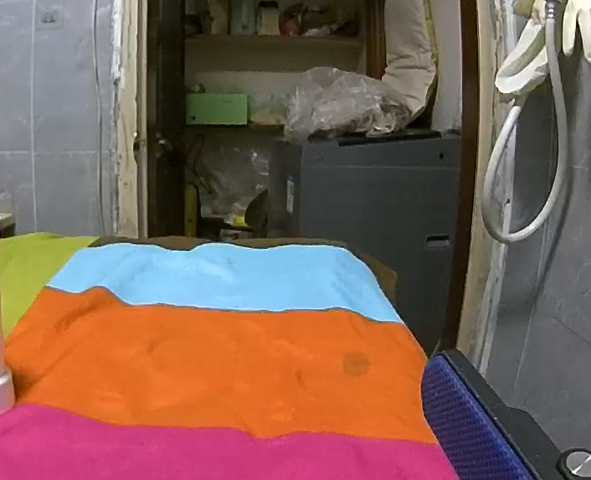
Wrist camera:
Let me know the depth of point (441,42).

156.6 centimetres.

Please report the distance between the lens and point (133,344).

It's roughly 39.8 centimetres from the lens.

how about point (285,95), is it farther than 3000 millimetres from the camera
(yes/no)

No

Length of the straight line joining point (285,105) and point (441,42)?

About 79.2 centimetres apart.

